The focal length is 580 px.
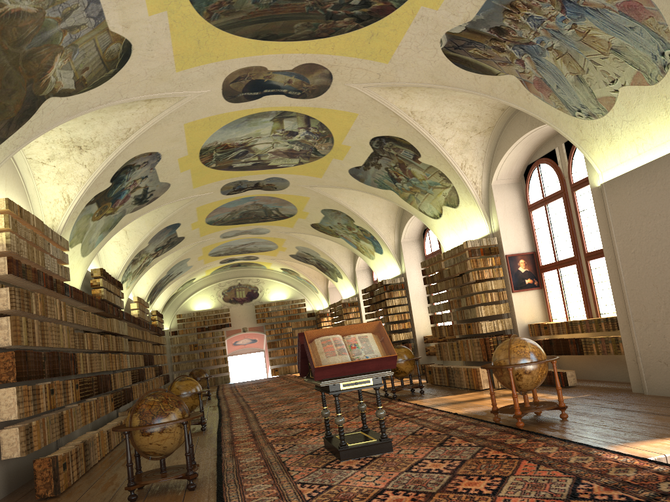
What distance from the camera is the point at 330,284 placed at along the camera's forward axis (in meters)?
38.2

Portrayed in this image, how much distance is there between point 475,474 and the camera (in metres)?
6.64

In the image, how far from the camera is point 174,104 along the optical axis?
485 inches

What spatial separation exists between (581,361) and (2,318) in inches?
482

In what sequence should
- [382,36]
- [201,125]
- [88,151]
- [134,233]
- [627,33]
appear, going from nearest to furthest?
[627,33] < [382,36] < [88,151] < [201,125] < [134,233]

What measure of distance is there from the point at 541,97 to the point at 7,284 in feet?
35.0

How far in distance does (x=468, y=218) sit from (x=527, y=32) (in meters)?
7.14

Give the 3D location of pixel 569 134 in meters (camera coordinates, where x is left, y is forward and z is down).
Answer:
(-4.55, 11.26, -2.48)

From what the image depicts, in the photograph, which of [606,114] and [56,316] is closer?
[606,114]

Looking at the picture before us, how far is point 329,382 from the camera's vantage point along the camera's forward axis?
27.6ft

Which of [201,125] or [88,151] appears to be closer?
[88,151]

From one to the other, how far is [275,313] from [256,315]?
3.99ft

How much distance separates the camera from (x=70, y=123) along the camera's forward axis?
38.3 ft

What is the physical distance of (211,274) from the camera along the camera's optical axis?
38.9 metres

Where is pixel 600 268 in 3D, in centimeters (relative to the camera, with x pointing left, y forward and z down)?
(-589, 1287, 13)

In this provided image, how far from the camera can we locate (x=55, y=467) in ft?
29.2

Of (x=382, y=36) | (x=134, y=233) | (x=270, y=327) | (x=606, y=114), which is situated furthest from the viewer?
(x=270, y=327)

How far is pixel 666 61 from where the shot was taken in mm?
8698

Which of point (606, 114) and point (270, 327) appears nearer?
point (606, 114)

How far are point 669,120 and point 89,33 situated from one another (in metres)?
9.03

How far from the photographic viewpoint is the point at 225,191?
20.2 metres

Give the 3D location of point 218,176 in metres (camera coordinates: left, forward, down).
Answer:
(3.69, 18.32, -2.73)

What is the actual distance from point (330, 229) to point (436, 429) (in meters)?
16.5
